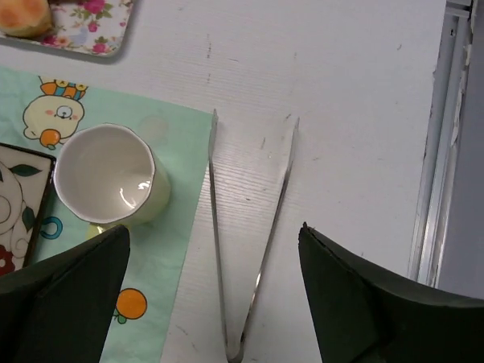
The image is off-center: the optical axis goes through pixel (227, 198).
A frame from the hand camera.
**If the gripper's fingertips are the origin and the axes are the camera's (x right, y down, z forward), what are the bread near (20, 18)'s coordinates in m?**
(-0.229, -0.221, 0.206)

